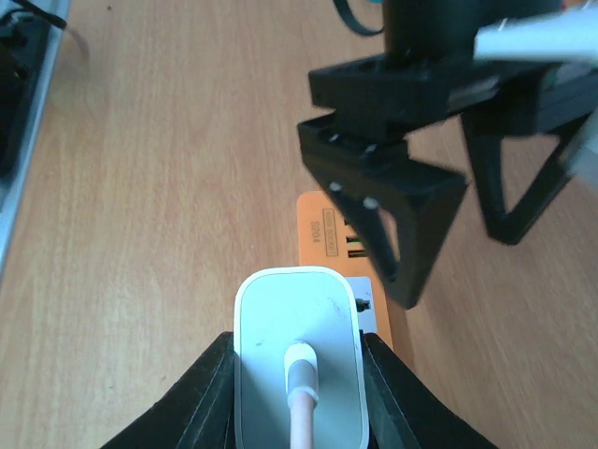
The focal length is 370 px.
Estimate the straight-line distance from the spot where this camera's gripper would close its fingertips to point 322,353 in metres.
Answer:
0.018

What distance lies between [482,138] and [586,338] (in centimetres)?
15.4

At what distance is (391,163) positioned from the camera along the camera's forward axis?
0.118 metres

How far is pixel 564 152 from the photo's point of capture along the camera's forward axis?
148mm

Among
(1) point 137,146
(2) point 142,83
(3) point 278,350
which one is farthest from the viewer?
(2) point 142,83

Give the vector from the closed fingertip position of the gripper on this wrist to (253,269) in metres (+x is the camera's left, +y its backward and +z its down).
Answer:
(0.030, -0.156, -0.001)

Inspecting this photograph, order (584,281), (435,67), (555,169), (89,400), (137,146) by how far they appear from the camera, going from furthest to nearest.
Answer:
(137,146)
(584,281)
(89,400)
(555,169)
(435,67)

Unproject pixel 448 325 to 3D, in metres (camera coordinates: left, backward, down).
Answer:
(-0.097, -0.231, 0.065)

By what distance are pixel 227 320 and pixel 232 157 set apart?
0.130 metres

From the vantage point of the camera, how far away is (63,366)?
0.224 meters

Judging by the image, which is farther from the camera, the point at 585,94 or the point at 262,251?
the point at 262,251

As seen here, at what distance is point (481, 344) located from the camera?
225 millimetres

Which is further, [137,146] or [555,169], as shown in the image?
[137,146]

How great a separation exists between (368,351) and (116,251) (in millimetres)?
231

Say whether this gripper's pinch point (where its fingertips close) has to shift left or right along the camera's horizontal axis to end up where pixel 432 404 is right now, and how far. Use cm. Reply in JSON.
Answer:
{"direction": "right", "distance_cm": 2.1}

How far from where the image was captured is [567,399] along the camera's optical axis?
21.0 cm

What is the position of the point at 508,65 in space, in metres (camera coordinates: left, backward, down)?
(-0.058, -0.099, -0.042)

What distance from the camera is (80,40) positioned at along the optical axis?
1.215 ft

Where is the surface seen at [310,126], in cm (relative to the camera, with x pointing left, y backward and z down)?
(-0.6, -14.4, -3.7)

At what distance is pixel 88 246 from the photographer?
0.859 ft

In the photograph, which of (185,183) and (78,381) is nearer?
(78,381)

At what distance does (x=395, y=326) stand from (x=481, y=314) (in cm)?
5.7

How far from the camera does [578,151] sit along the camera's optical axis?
0.471ft

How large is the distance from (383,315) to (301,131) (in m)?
0.115

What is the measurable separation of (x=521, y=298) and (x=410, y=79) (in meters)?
0.204

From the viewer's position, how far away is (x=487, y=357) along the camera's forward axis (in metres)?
0.222

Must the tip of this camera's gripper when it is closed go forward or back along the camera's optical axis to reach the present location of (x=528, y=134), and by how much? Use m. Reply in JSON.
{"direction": "forward", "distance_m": 0.018}
